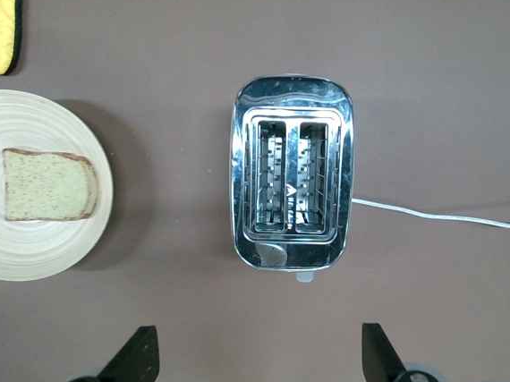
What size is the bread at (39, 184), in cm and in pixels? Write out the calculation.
Actual size ≈ 15.3 cm
Edges: (5, 184), (97, 184)
Size in pixels = 97 − 5 = 92 px
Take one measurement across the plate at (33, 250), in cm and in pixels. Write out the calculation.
Actual size ≈ 29.3 cm
Edges: (53, 102), (53, 274)
Size in pixels = 274 − 102 = 172 px
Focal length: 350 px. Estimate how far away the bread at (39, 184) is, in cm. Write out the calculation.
Distance from the camera = focal length × actual size / size in pixels = 350 × 15.3 / 92 = 58.2 cm
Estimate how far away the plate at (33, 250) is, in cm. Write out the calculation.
Distance from the camera = focal length × actual size / size in pixels = 350 × 29.3 / 172 = 59.6 cm
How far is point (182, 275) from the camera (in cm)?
64.1
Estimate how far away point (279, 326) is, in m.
0.656
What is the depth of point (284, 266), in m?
0.450
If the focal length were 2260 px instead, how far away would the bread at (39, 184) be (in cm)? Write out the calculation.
Distance from the camera = focal length × actual size / size in pixels = 2260 × 15.3 / 92 = 375.8 cm
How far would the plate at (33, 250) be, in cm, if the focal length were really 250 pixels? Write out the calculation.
Distance from the camera = focal length × actual size / size in pixels = 250 × 29.3 / 172 = 42.6 cm
